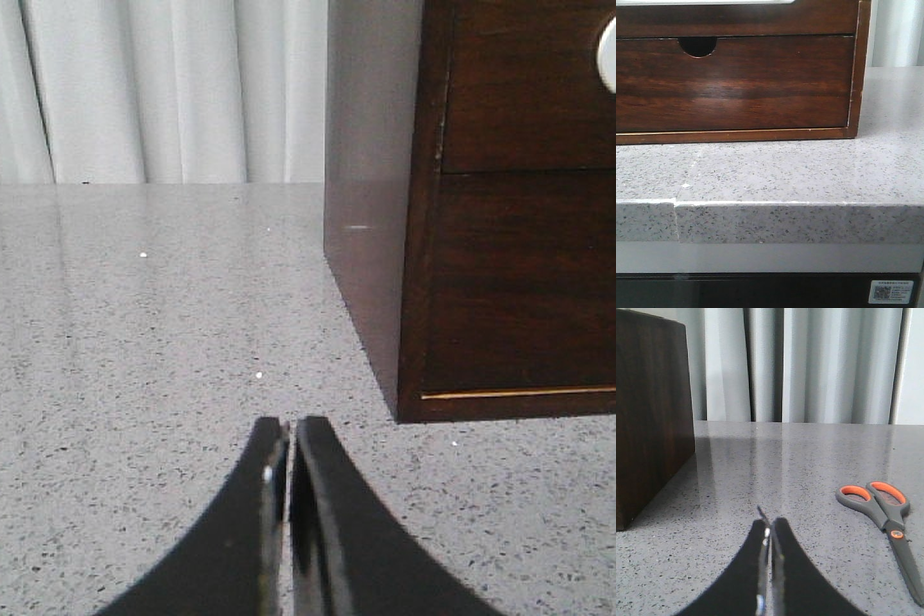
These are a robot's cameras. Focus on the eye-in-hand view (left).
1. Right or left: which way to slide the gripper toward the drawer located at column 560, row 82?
right
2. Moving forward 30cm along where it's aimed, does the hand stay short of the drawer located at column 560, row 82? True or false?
false
